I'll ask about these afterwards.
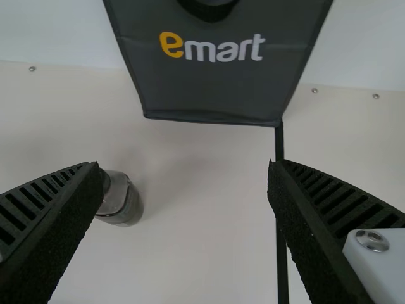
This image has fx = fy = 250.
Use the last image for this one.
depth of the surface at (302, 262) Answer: Looks like 79 millimeters.
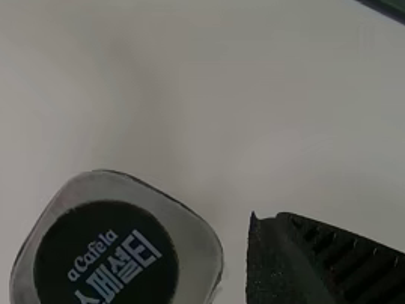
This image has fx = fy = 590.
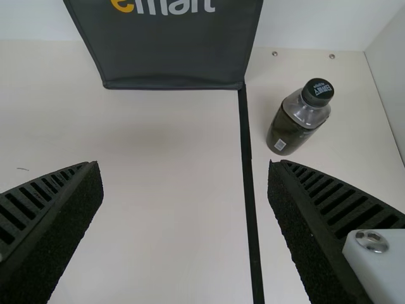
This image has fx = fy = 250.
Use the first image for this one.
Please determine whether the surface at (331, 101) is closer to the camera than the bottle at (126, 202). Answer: Nope
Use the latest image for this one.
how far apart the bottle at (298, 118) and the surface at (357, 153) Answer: 211 millimeters or so.
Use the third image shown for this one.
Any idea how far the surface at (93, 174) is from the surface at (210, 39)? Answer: Around 367 millimeters, point to point.
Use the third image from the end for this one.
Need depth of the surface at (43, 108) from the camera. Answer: The camera is 565 millimeters from the surface at (43, 108).
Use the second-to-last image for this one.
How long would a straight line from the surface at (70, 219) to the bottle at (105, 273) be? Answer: Straight line: 18 millimeters.
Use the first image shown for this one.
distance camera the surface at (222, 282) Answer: About 404 millimeters from the camera.
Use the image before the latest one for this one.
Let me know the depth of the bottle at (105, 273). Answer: Estimated at 154 millimeters.
